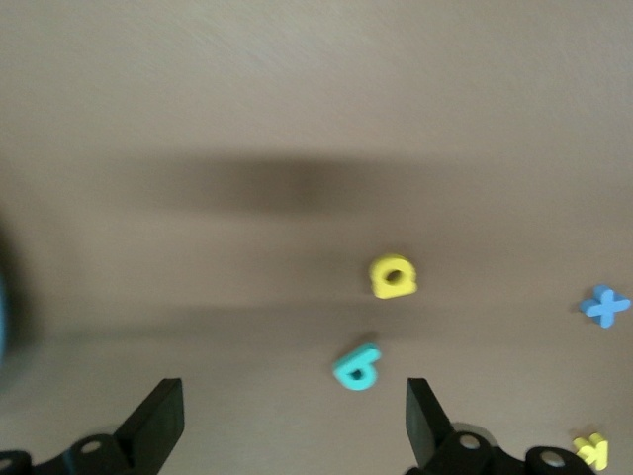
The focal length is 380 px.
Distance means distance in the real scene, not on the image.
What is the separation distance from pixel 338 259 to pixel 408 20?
130 millimetres

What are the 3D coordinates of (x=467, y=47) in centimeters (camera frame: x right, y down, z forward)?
(7.5, -9.9, 19.3)

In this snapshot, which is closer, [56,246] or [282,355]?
[56,246]

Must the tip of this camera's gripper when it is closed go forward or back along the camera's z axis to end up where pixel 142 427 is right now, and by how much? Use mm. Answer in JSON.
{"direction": "back", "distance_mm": 48}

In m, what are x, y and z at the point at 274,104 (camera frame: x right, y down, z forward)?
(-0.023, -0.070, 0.195)

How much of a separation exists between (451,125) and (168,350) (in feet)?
0.701

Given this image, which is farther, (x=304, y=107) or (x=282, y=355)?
(x=282, y=355)

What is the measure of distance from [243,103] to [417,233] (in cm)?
12.1

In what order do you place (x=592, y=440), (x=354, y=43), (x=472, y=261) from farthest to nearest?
(x=592, y=440), (x=472, y=261), (x=354, y=43)

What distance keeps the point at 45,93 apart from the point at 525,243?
275 millimetres

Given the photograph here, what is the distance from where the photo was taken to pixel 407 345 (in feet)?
0.833

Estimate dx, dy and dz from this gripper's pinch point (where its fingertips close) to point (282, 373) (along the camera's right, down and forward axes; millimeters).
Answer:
(-14, 24, 88)

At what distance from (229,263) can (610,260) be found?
241 millimetres

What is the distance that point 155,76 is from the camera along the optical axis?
0.185 metres

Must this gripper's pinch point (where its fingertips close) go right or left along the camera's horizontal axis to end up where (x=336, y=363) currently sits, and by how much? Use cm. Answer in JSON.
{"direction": "right", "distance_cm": 2.2}

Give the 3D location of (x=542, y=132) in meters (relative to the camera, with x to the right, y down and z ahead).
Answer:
(0.124, -0.061, 0.212)

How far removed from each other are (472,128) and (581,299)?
144 mm

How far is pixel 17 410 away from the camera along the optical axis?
242 millimetres

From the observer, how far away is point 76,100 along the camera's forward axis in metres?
0.185

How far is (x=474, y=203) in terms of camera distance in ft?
0.732

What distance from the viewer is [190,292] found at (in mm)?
226

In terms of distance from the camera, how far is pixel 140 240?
0.697 feet

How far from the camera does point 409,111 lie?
7.95 inches

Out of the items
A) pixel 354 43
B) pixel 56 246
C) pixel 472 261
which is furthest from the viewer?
pixel 472 261

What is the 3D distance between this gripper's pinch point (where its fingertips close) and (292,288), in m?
0.075

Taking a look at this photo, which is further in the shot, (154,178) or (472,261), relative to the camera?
(472,261)

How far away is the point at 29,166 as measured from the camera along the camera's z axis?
19.4cm
